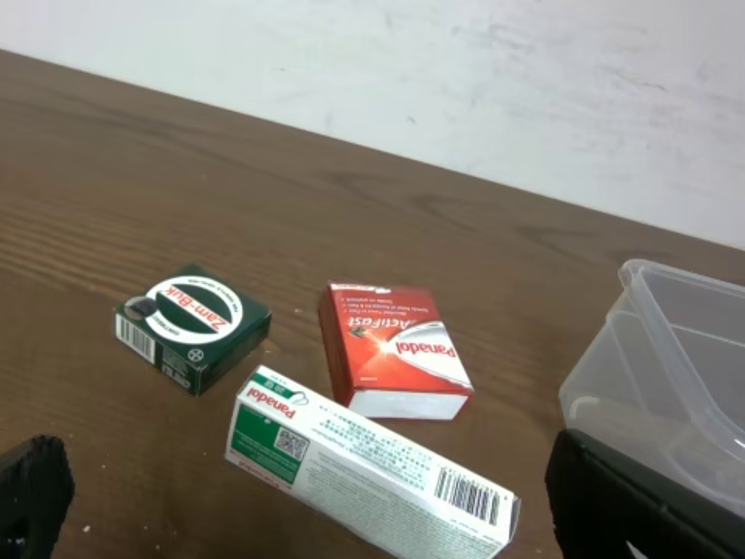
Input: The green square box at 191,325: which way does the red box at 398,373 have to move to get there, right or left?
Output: Left.
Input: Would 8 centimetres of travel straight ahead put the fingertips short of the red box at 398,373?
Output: Yes.
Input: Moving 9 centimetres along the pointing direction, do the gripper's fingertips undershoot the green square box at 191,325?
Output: Yes.
